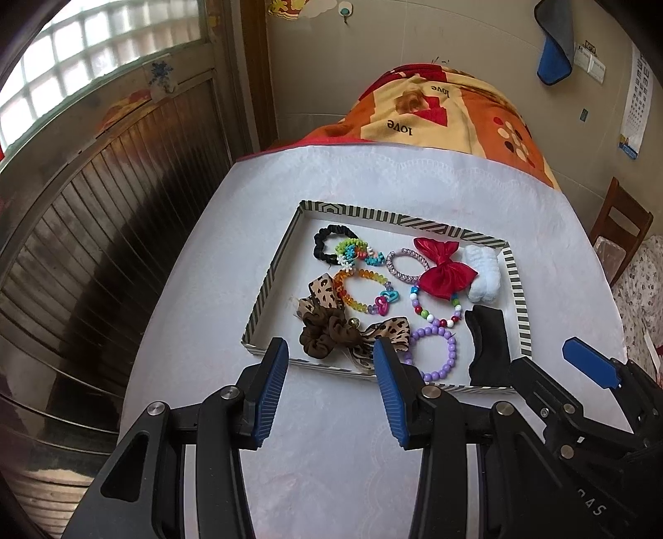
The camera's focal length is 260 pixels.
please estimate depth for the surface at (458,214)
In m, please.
0.381 m
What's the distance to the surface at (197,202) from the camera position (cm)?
50.9 cm
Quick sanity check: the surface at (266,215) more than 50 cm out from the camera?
no
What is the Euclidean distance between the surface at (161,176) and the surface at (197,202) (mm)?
136 mm
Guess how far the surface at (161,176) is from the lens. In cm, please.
37.5 cm
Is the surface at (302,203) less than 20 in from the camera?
yes
